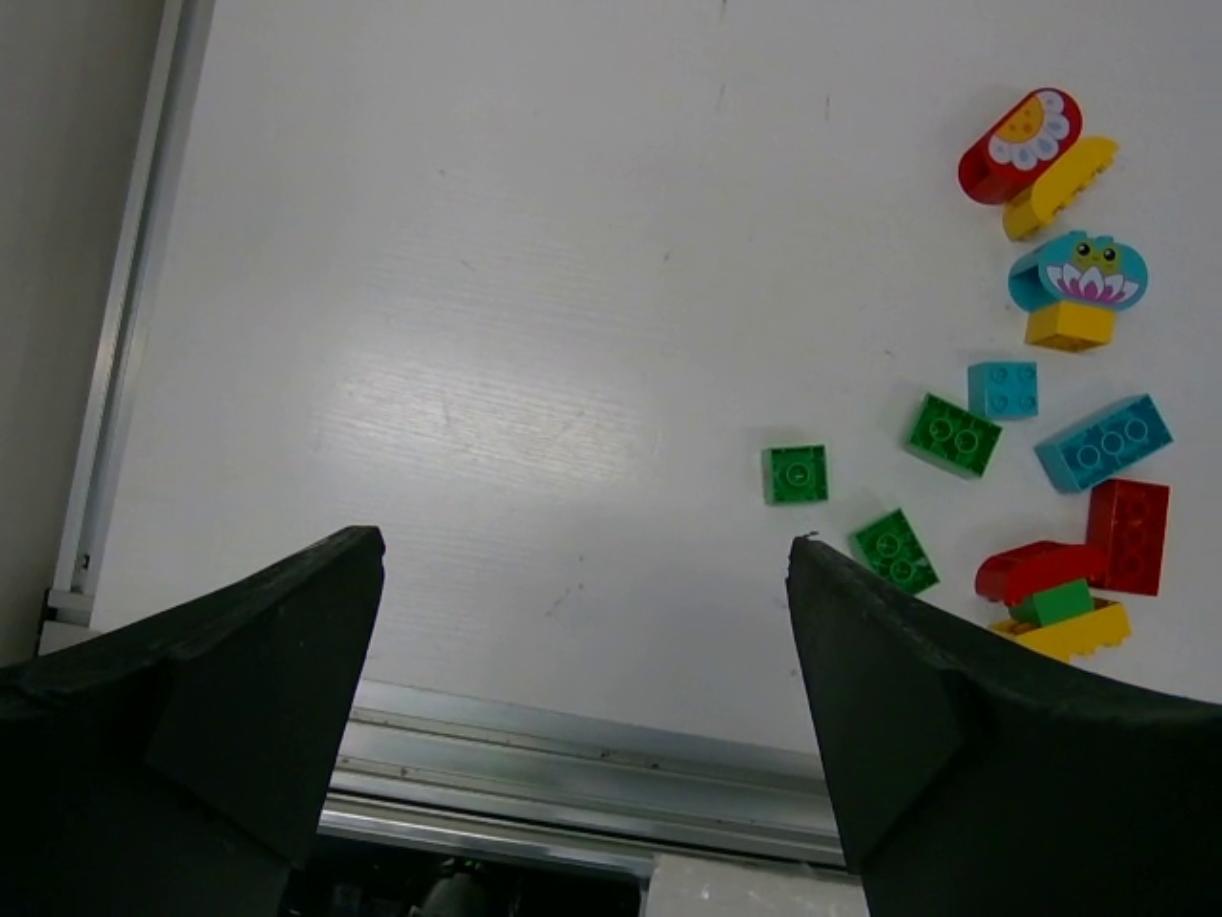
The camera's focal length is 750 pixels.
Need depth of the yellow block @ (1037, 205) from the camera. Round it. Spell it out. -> sixteen inches
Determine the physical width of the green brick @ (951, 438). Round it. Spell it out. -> two inches
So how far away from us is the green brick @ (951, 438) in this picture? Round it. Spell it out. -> seventeen inches
